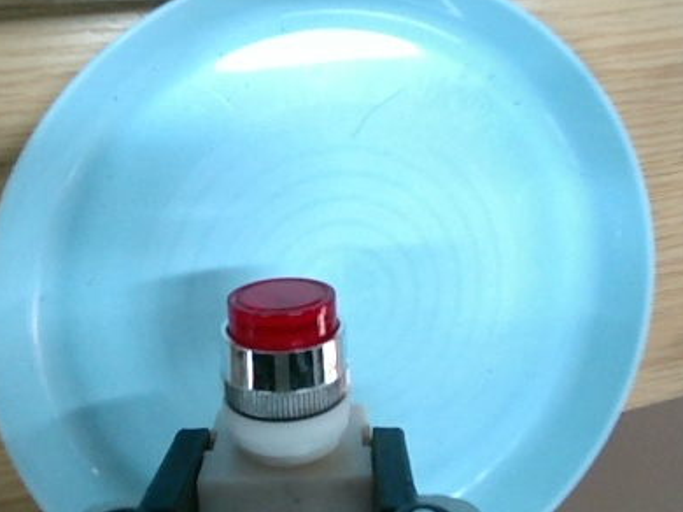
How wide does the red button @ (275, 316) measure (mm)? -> Just about 23 mm.
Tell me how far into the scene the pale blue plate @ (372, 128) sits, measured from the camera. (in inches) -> Maybe 7.7 in.
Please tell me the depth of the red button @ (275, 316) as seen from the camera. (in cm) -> I'd say 14.1 cm.
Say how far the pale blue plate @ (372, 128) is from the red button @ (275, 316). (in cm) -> Around 7.6 cm, point to point.
